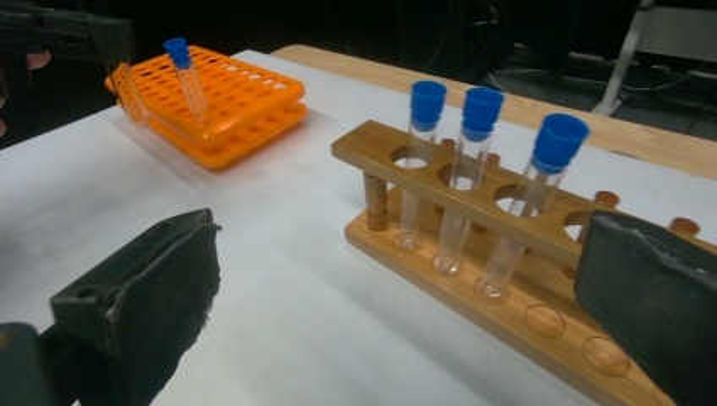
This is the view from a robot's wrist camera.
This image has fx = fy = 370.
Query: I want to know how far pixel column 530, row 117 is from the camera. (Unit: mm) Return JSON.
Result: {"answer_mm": 409}
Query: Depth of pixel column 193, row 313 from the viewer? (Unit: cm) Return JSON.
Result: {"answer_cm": 7.5}
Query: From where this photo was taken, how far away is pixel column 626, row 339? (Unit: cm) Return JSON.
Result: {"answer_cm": 7.4}
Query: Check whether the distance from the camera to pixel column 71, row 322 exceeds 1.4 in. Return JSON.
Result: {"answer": true}
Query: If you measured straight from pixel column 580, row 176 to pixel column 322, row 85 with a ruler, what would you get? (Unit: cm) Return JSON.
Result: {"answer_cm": 31.9}
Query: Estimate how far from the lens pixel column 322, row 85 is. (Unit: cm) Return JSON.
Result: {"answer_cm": 47.8}
